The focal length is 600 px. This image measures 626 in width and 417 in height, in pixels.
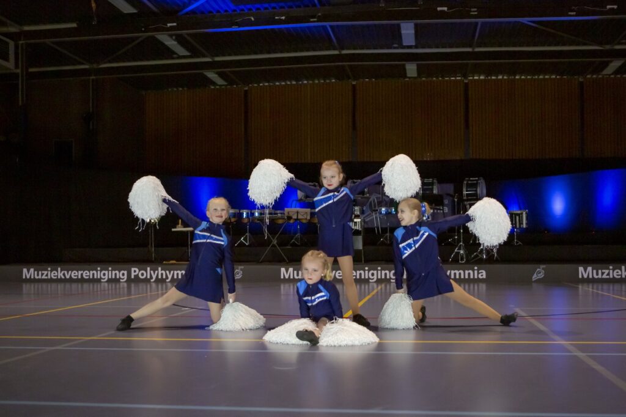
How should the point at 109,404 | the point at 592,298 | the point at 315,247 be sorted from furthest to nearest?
the point at 315,247
the point at 592,298
the point at 109,404

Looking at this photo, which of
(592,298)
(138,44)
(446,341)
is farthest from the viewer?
(138,44)

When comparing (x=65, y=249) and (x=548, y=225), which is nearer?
(x=65, y=249)

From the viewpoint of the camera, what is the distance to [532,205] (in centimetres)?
1424

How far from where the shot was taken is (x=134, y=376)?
2600 mm

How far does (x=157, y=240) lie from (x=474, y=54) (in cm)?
845

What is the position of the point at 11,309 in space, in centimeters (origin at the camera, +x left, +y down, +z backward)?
(277, 92, -548)

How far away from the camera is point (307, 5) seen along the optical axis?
36.9 feet

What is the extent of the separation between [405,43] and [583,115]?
17.7 ft

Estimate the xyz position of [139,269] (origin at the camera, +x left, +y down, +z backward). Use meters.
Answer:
(2.72, 0.96, -9.34)

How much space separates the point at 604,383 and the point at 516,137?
543 inches

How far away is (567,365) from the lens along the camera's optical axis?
276cm

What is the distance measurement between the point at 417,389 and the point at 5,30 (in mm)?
12397

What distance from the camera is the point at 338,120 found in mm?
16016

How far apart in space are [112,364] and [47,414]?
2.75ft

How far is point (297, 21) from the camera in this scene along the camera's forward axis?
35.8 feet

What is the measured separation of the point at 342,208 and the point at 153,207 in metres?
1.38

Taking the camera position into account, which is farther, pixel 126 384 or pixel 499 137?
pixel 499 137

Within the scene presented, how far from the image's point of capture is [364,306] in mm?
5672

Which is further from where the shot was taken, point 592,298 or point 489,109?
point 489,109

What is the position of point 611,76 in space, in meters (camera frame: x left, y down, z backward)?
(-7.53, -3.34, -15.09)

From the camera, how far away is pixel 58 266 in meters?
9.43

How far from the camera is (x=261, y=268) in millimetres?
9234
